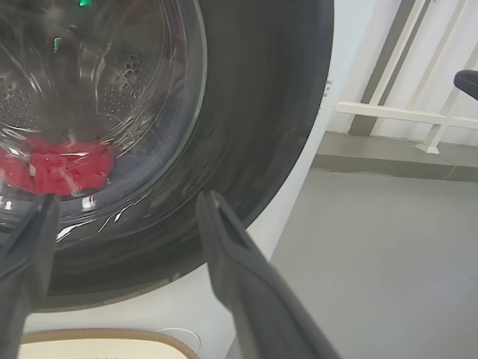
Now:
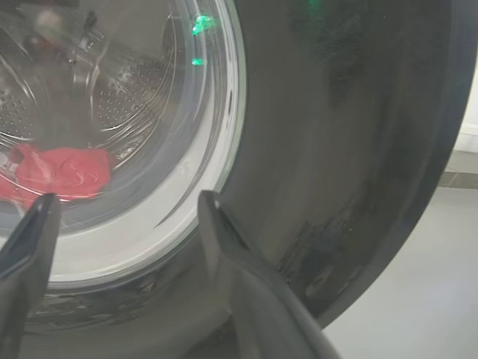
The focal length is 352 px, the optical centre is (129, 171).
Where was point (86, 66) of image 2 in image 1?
[91, 62]
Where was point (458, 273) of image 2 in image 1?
[452, 263]
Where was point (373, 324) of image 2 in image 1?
[367, 310]
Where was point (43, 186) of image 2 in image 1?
[54, 175]
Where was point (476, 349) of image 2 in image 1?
[467, 335]
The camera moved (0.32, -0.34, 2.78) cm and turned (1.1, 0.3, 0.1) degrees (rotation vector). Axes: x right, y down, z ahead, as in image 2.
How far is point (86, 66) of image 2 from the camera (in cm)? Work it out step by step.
Match in image 1: (91, 62)
Lens distortion: small
With the camera's turn undone = (91, 62) rotated by (-1.1, -0.3, -0.1) degrees = (89, 69)
Disparity in x = 89 - 86 = 3 px, too small to triangulate
Estimated depth ≈ 34.5 cm
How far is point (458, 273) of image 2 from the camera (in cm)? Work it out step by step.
Match in image 1: (452, 263)
Lens distortion: too large to triangulate
Estimated depth ≈ 94.2 cm
